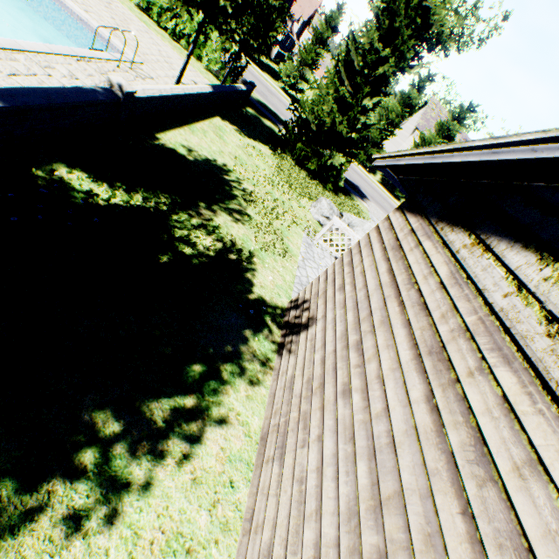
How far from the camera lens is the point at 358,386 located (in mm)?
3201

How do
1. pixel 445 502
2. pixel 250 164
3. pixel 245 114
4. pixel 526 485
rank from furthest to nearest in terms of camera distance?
pixel 245 114
pixel 250 164
pixel 445 502
pixel 526 485

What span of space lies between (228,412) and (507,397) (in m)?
3.44

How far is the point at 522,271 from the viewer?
2426mm

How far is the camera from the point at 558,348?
1.90 meters

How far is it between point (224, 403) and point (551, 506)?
3627 mm

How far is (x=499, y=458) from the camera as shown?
1804 mm

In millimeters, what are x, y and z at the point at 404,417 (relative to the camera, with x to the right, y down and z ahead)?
(1125, 1235, 2510)

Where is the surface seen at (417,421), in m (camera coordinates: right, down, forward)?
(1.18, 1.21, 2.39)

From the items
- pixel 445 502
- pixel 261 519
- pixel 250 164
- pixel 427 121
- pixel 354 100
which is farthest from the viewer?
pixel 427 121

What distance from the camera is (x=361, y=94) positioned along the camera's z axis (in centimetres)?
1243

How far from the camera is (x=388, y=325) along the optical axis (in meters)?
3.41

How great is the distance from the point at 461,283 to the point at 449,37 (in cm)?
5524

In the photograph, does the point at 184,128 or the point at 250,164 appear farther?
the point at 250,164

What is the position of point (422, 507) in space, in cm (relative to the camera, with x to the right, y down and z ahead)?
(102, 162, 199)

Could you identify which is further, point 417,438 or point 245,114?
point 245,114

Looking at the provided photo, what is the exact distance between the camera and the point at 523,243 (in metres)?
2.58

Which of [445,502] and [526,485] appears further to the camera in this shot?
[445,502]

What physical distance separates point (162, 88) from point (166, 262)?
598 centimetres

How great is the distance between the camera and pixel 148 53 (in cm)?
1146

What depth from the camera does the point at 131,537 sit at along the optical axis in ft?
9.05

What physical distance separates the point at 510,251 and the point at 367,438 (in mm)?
2242

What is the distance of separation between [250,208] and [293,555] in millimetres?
7852
